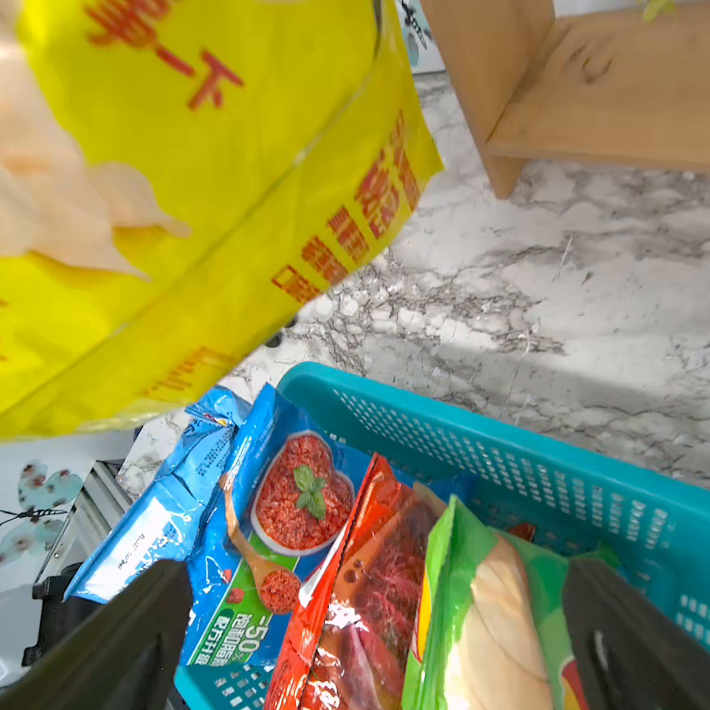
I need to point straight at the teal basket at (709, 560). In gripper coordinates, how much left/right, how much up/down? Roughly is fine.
Right 189 mm, down 108 mm.
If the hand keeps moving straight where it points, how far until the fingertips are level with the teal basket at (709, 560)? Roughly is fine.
Roughly 93 mm.
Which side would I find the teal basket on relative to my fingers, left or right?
Right.
